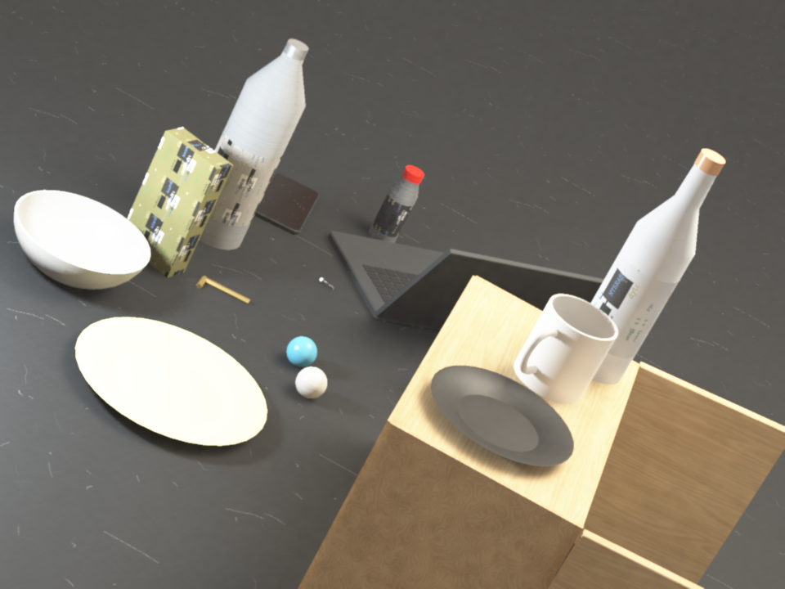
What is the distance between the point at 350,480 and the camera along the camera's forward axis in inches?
100.91

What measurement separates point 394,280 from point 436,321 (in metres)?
0.108

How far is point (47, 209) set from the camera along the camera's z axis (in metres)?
2.725

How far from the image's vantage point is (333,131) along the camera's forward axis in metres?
3.430

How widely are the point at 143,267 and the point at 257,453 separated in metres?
0.310

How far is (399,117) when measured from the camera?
360.2 cm

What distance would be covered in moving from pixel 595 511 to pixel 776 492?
0.498 m

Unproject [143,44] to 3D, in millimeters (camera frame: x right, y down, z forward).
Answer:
(-406, -407, 3392)

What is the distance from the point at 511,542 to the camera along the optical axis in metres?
2.184

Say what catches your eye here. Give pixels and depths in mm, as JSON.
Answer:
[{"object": "bottle", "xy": [396, 205], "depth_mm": 3127}, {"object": "box", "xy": [177, 199], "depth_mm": 2750}]

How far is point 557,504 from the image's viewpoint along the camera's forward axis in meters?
2.177

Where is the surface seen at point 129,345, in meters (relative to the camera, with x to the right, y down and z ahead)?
(-0.327, 0.064, 2.589)

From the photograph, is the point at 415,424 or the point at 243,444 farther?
the point at 243,444

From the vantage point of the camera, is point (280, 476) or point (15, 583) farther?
point (280, 476)

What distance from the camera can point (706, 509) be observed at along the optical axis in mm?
2622

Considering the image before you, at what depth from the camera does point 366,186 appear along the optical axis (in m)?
3.307

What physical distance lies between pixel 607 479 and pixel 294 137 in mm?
972

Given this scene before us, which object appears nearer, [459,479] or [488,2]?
[459,479]
